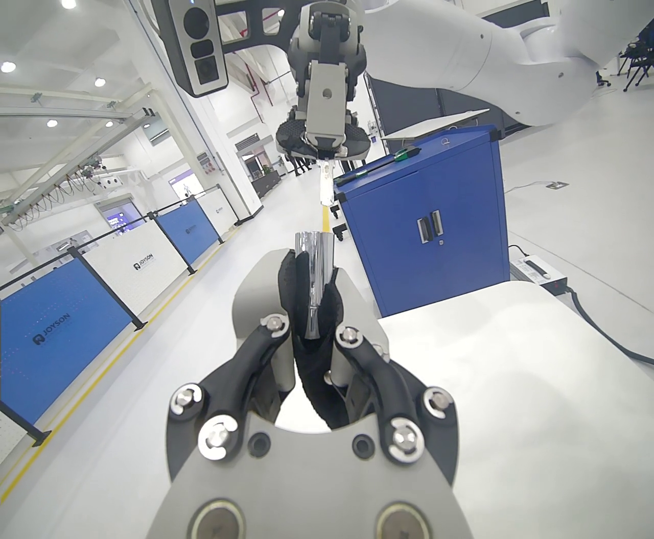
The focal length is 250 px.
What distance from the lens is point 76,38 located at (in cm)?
311.8

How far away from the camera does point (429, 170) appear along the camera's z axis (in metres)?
0.915

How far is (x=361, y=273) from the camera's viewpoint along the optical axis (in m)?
1.962

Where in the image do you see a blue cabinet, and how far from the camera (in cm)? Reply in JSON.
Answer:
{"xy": [424, 224], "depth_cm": 100.2}

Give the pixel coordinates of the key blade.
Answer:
(325, 184)

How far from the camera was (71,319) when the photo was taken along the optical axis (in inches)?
91.70

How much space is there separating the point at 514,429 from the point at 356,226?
32.84 inches

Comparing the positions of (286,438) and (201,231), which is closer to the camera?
(286,438)

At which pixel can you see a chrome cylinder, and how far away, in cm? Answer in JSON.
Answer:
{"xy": [315, 278], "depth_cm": 10.7}

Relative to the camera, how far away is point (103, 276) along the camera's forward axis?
2725mm

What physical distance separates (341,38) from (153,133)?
6902mm

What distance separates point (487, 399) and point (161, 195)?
6546 mm

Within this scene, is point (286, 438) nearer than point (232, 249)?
Yes

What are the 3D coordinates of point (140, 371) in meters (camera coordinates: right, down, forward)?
(-1.532, 0.869, 2.098)

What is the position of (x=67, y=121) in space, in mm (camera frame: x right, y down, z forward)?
(-4538, -2810, 4079)

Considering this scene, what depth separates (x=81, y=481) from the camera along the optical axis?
1.275 meters

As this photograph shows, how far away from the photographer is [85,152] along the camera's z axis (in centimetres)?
467.2

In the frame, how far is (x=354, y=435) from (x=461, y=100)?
185.52 inches

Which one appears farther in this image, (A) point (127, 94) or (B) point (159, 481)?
(A) point (127, 94)

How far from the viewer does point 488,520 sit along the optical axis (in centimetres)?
23.3
